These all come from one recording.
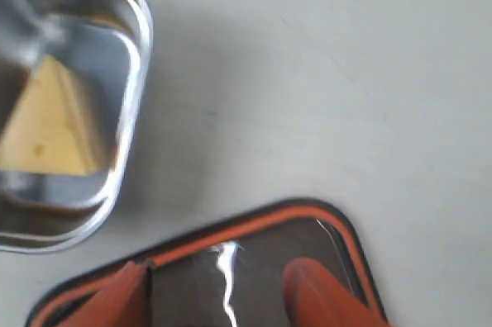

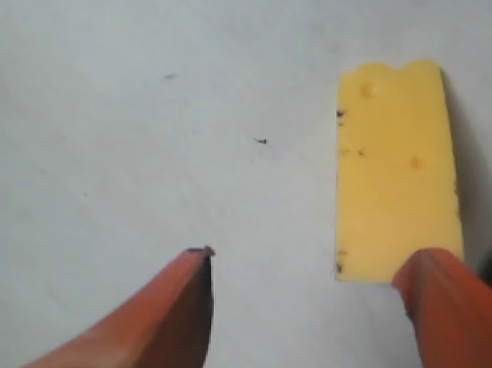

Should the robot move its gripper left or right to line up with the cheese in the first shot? Left
